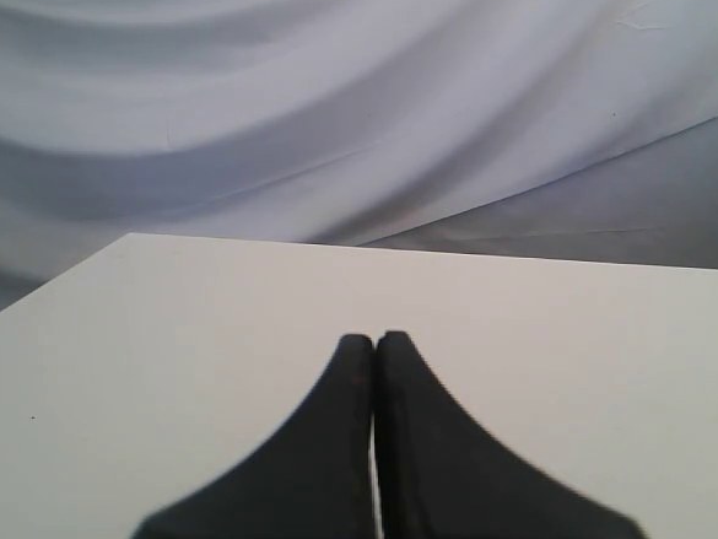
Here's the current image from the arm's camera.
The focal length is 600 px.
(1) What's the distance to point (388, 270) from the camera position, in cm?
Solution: about 61.9 cm
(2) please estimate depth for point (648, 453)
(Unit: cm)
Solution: about 38.1 cm
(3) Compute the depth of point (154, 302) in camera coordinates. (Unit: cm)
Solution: about 59.5 cm
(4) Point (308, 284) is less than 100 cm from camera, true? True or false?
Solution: true
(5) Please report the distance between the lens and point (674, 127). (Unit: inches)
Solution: about 41.2 in
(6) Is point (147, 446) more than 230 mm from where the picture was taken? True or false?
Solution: true
